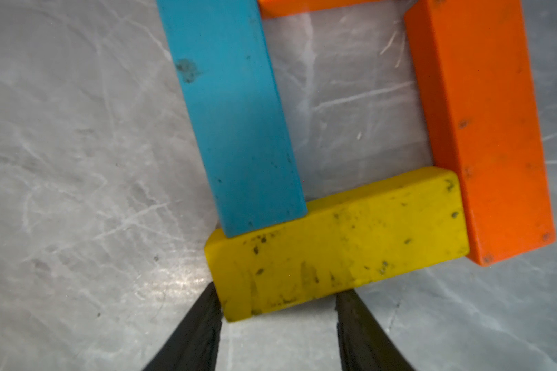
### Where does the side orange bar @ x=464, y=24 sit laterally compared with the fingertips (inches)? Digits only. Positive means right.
2

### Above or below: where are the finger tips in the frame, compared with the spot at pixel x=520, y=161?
Below.

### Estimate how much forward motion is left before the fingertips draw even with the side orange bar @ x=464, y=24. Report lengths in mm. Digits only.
22

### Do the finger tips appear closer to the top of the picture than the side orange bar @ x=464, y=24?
No.

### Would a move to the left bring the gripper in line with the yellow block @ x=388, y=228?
No.

